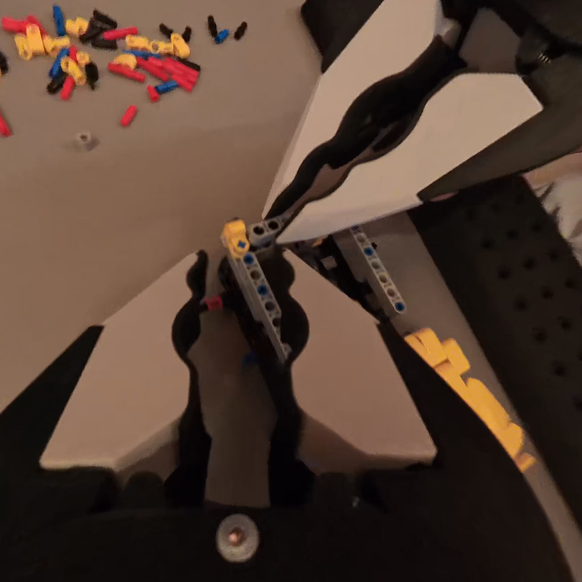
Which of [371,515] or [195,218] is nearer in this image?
[371,515]

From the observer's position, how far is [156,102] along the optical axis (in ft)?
0.739

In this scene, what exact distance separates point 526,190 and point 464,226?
0.233 ft

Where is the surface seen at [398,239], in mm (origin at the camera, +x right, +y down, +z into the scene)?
(70, -35, 258)

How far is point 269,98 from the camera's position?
0.260 metres

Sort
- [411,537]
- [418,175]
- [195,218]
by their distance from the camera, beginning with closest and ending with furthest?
[411,537] < [418,175] < [195,218]

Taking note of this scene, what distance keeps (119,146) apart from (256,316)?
0.137 meters

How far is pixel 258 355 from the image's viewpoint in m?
0.188

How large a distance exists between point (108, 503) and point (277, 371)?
125 millimetres

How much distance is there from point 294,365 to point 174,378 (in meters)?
0.027

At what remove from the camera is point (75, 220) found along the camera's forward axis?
18.3 cm

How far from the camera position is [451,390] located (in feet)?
0.269

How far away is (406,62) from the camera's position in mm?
129

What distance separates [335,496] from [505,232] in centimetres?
25.6

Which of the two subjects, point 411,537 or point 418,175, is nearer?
point 411,537

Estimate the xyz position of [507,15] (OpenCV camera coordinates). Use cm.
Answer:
(6.6, -8.6, 12.1)

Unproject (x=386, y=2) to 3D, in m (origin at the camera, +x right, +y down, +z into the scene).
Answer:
(0.032, -0.100, 0.130)

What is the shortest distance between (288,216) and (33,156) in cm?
14.9

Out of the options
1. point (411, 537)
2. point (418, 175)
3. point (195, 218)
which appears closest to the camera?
point (411, 537)

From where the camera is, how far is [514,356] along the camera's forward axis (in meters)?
0.241

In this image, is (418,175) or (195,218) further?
(195,218)

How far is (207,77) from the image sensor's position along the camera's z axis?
247mm

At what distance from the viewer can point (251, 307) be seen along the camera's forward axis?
170 millimetres
